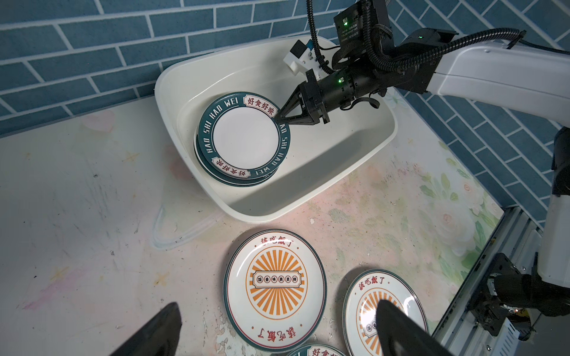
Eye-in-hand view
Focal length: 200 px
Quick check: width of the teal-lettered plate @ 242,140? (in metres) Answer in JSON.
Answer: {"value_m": 0.181}
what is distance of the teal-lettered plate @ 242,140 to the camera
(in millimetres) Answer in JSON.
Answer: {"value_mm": 409}
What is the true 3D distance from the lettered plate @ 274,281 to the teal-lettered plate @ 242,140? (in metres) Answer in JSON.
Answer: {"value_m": 0.260}
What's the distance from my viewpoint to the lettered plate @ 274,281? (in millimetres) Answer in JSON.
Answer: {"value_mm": 352}
